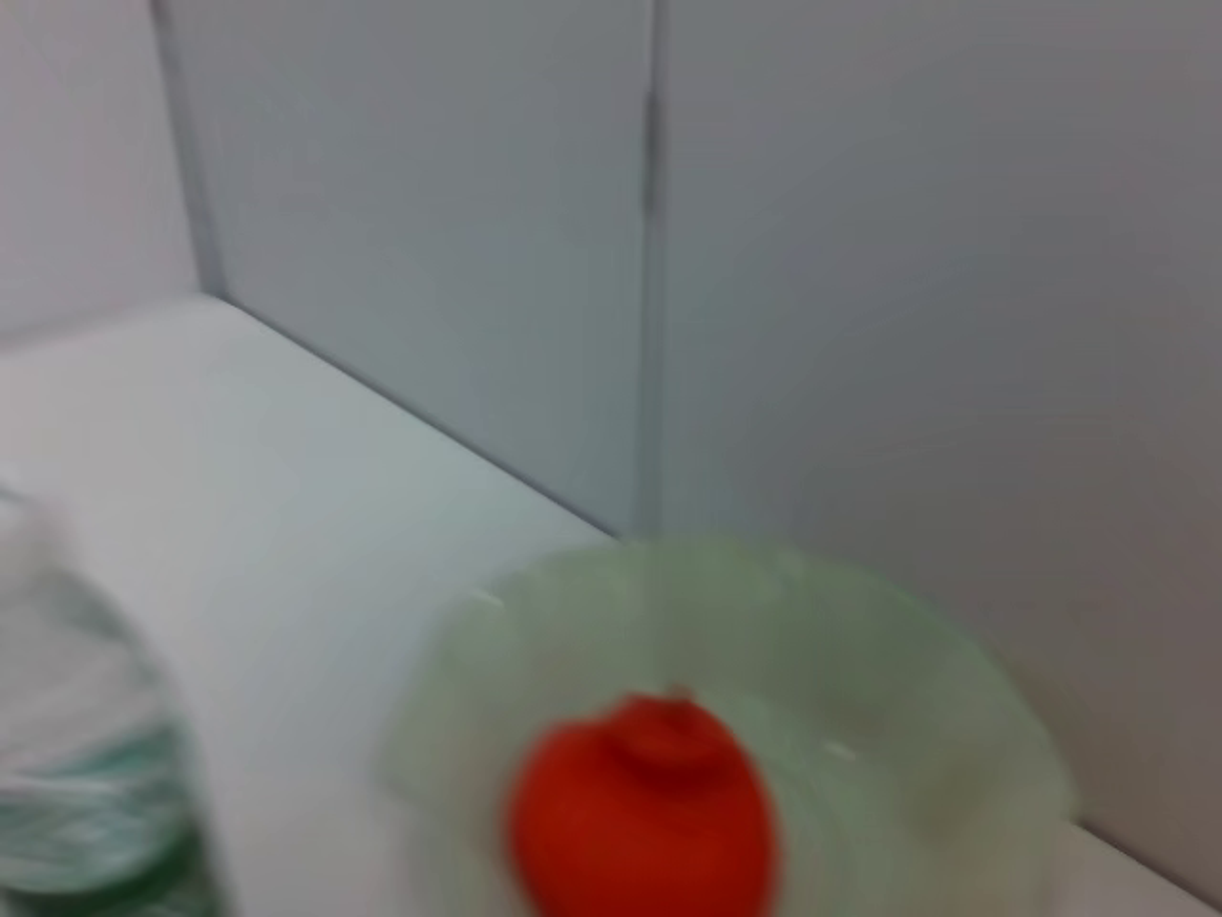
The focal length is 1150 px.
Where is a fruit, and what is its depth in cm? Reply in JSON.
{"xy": [644, 812], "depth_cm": 35.0}
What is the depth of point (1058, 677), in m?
0.413
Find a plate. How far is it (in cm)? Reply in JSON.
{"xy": [917, 709], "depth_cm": 42.3}
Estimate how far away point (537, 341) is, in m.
0.557
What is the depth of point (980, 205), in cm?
36.8
